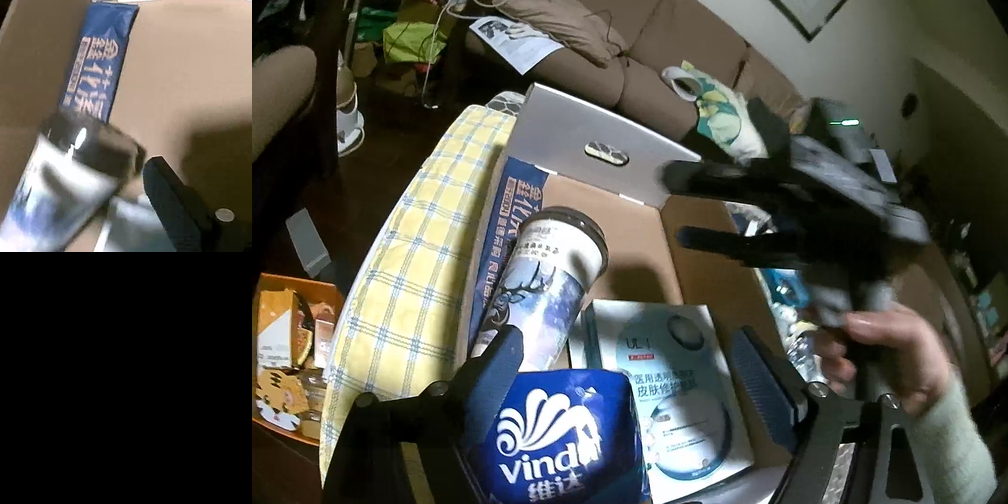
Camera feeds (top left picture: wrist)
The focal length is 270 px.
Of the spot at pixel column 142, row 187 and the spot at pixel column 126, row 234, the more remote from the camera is the spot at pixel column 142, row 187.
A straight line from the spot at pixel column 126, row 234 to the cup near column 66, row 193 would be 0.06m long.
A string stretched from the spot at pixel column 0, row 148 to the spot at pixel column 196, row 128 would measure 0.17m.
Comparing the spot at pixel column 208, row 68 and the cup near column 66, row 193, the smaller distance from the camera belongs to the cup near column 66, row 193.
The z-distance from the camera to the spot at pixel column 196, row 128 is 0.23m.
